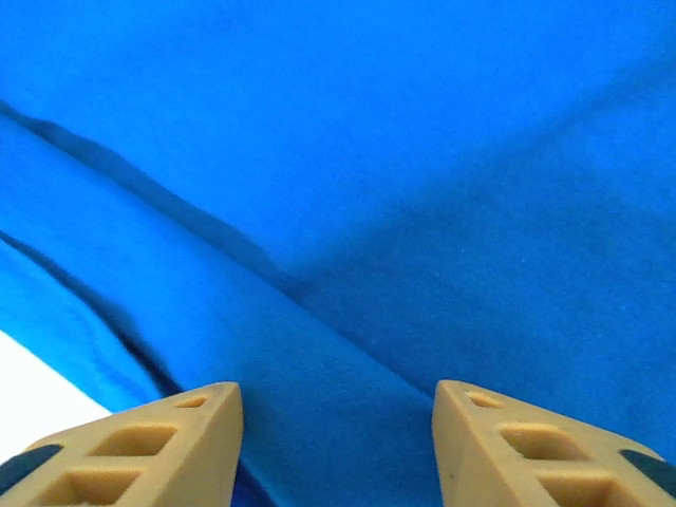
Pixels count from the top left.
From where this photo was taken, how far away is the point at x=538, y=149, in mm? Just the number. 86
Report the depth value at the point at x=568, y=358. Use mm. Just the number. 92
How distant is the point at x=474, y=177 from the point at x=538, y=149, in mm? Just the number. 14
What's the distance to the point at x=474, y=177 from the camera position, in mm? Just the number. 90
